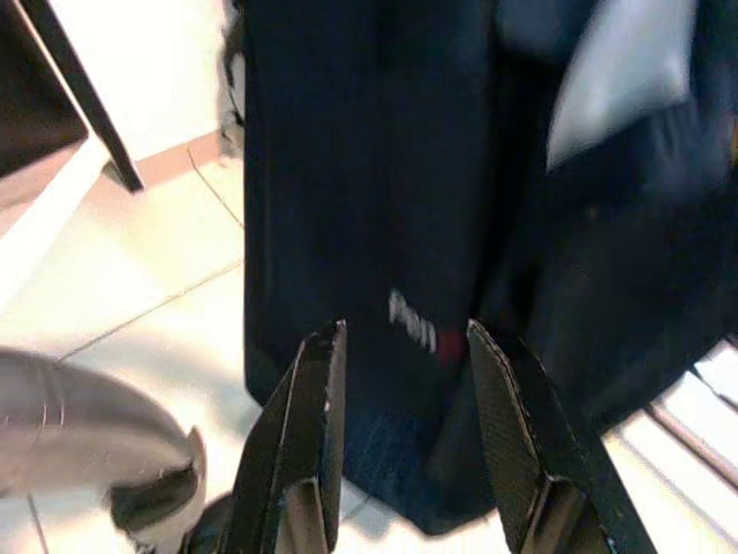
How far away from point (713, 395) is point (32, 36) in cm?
150.8

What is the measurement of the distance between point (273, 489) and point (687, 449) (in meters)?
0.946

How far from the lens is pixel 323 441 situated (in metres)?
0.072

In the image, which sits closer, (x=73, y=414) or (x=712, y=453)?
(x=73, y=414)

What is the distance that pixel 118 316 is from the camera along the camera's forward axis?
941 millimetres

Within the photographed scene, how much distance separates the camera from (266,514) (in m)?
0.063

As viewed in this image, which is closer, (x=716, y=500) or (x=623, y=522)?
(x=623, y=522)

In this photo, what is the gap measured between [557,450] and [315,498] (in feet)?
0.121

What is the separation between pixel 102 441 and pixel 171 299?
0.672 m

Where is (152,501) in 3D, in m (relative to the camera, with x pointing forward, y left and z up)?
(0.413, 0.195, -0.209)

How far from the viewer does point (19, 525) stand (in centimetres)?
70.8

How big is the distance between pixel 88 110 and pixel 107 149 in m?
0.099

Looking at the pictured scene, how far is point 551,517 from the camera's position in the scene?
6.8 centimetres

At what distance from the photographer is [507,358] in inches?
3.45

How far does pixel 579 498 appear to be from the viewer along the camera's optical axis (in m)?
0.064

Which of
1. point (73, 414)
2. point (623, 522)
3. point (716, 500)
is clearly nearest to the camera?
point (623, 522)

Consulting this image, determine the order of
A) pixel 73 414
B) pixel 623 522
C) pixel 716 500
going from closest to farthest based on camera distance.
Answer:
pixel 623 522 < pixel 73 414 < pixel 716 500

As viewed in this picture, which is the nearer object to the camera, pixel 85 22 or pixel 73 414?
pixel 73 414

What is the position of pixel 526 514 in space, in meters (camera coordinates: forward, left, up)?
(0.071, -0.024, -0.038)

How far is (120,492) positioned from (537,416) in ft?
1.457

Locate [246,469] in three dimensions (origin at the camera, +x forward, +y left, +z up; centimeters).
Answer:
(7.1, 1.9, -3.1)

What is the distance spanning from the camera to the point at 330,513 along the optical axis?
73 millimetres

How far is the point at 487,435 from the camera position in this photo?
92 mm
